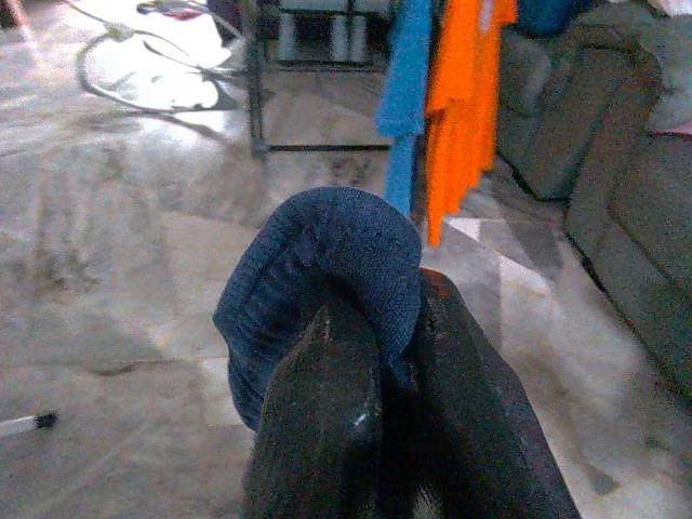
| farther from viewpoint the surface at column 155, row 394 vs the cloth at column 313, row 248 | the surface at column 155, row 394 |
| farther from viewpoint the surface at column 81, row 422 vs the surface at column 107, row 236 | the surface at column 107, row 236 |
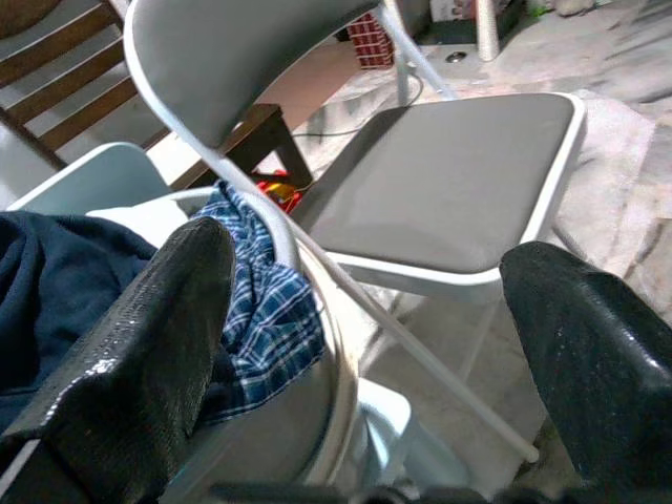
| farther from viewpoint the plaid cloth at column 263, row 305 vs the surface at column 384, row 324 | the surface at column 384, row 324 |
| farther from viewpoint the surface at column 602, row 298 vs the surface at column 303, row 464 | the surface at column 303, row 464 |
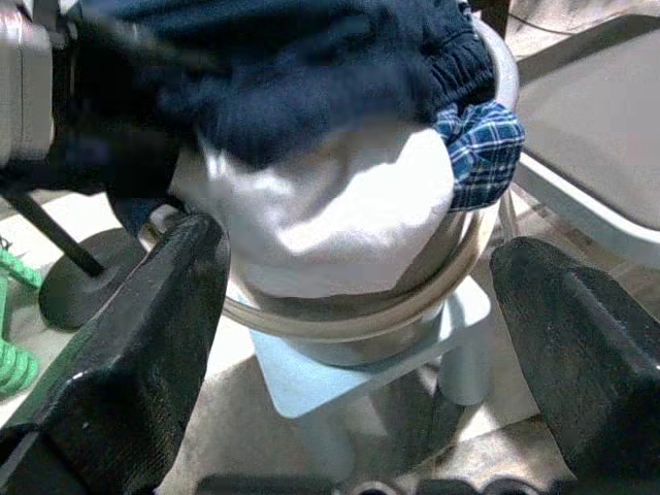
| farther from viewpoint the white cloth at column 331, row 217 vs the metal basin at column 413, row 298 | the metal basin |
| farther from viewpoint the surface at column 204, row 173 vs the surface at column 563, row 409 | the surface at column 204, row 173 |
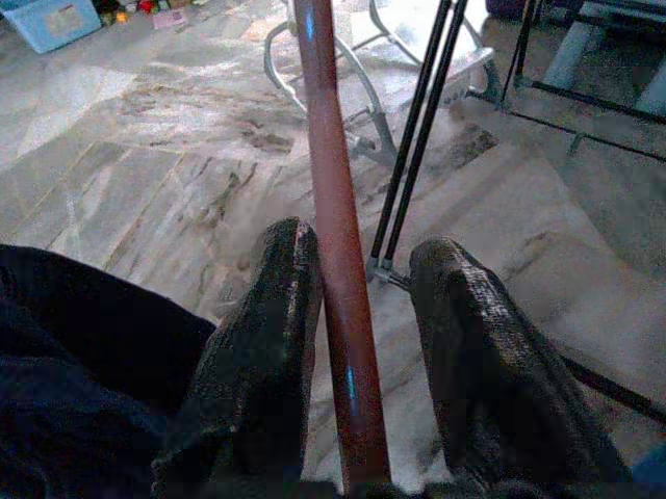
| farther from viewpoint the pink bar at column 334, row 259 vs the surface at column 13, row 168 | the surface at column 13, row 168 |
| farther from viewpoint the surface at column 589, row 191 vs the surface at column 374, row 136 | the surface at column 374, row 136 |
